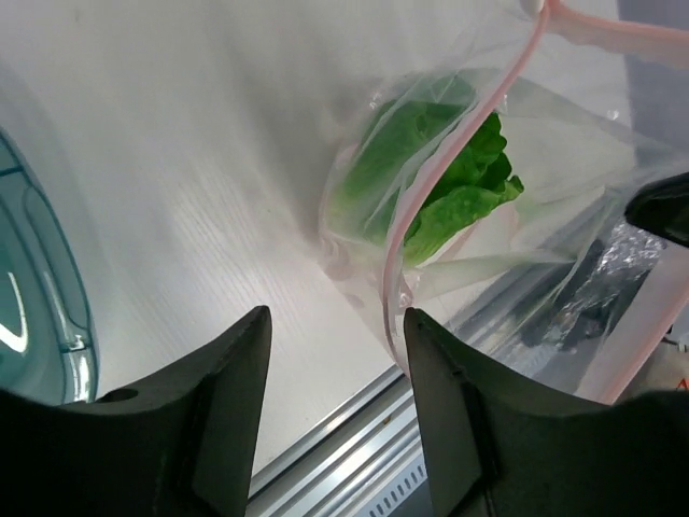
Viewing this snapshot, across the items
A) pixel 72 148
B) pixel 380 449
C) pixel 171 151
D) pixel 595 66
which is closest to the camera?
pixel 72 148

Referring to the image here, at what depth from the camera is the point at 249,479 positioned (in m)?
0.12

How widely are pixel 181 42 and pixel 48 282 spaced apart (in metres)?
0.20

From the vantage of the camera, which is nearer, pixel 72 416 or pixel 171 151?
pixel 72 416

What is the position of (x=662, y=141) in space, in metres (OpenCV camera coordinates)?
(0.515, -0.197, 0.675)

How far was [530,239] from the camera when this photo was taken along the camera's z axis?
55.6cm

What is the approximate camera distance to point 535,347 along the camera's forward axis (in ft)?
1.94

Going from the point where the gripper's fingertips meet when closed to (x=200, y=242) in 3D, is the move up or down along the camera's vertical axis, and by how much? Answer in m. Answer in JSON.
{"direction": "up", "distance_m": 0.035}

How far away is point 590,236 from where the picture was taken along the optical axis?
61.0 cm

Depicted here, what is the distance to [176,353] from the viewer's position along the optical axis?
0.35 meters

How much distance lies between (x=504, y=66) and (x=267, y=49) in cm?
27.6

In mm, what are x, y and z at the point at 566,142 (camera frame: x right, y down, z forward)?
(299, -162, 564)

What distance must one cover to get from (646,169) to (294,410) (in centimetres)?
66.7

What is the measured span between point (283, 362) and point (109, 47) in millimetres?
289

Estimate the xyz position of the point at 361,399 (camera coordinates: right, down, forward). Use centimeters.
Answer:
(1.6, 14.8, 45.4)

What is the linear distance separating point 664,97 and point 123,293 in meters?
0.79

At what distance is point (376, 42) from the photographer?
396 millimetres

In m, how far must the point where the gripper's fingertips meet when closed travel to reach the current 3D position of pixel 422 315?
0.03

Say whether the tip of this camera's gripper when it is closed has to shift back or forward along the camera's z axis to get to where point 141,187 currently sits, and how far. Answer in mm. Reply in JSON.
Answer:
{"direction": "forward", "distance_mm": 166}

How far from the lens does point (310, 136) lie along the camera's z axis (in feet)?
1.24

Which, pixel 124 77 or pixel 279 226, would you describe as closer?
pixel 124 77

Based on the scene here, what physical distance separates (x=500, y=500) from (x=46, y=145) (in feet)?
1.10

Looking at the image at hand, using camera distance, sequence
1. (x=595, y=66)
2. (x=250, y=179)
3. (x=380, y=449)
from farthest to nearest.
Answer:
(x=595, y=66) → (x=380, y=449) → (x=250, y=179)

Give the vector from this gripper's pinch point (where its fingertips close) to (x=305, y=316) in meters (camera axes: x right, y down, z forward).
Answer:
(-0.037, 0.032, 0.255)

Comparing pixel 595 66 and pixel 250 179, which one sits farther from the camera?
pixel 595 66

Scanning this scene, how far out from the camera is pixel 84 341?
0.26 meters

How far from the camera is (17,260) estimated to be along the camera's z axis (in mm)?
283
